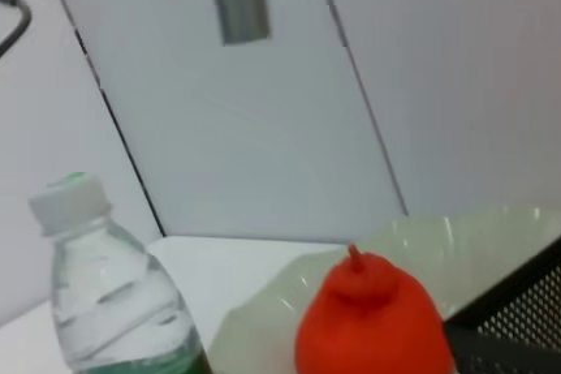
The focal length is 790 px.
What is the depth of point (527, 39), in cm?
47.7
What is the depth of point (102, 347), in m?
0.346
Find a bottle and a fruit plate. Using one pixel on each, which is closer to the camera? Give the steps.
Bottle: at (129, 340), depth ≈ 34.7 cm
Fruit plate: at (458, 256), depth ≈ 48.9 cm
Comparison: 34.7 < 48.9
Closer to the camera: bottle
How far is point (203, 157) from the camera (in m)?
0.805
